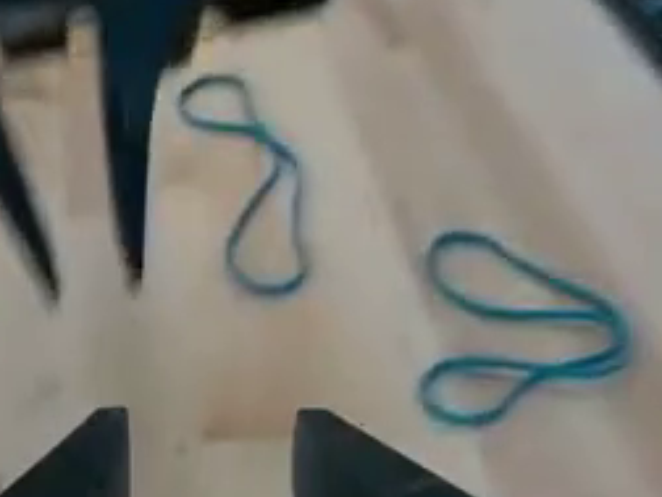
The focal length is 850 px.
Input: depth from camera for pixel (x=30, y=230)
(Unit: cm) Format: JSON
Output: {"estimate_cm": 21.4}
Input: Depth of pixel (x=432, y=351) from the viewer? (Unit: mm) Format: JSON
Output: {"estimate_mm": 320}
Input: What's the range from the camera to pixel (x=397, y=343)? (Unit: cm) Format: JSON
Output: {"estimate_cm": 32.1}
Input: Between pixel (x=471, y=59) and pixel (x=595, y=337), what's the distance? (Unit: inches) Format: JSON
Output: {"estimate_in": 6.6}
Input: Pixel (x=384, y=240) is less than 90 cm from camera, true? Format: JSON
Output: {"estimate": true}
